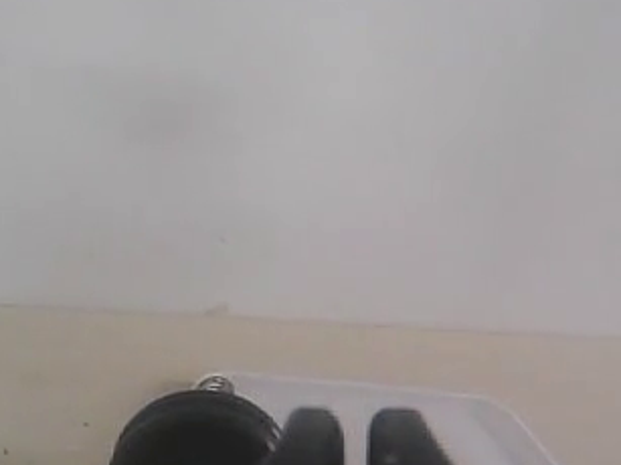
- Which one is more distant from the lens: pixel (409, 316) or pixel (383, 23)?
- pixel (409, 316)
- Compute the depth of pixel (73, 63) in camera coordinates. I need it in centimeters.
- about 68.4 centimeters
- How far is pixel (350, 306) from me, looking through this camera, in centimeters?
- about 85.8 centimeters
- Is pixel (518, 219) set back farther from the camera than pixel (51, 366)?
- yes
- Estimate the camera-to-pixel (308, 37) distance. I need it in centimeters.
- about 72.8 centimeters
